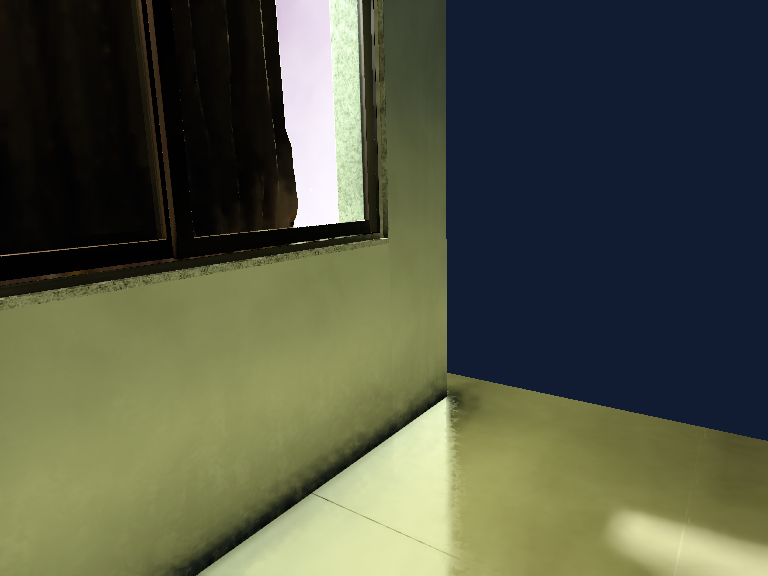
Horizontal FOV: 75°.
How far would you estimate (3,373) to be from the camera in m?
0.874

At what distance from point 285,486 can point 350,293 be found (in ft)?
2.026

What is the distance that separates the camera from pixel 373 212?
68.91 inches

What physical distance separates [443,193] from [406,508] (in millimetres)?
1217

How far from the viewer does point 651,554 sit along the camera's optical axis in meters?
1.274

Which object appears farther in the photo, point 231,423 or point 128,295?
point 231,423

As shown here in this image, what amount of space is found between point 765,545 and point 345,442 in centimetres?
119.5

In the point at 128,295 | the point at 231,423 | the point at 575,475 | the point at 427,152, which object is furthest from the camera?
the point at 427,152

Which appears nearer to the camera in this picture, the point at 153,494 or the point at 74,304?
the point at 74,304

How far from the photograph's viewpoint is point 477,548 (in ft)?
4.302

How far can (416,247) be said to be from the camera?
1.944m

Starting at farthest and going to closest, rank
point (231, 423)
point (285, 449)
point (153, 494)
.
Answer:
point (285, 449) > point (231, 423) > point (153, 494)

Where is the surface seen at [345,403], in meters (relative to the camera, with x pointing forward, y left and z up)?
(1.670, 0.129, -0.386)

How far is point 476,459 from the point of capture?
5.711 feet

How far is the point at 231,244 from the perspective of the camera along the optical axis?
127.7 centimetres

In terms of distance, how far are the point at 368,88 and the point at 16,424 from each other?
1338mm

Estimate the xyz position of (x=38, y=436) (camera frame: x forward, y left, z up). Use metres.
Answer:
(0.928, 0.642, -0.276)

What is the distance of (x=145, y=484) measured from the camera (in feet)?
3.645

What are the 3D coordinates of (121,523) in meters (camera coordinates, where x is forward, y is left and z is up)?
(1.074, 0.564, -0.506)

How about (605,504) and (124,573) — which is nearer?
(124,573)

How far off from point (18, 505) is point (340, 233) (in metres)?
1.050

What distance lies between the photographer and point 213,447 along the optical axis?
1251mm

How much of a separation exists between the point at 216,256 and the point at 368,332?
0.663 meters
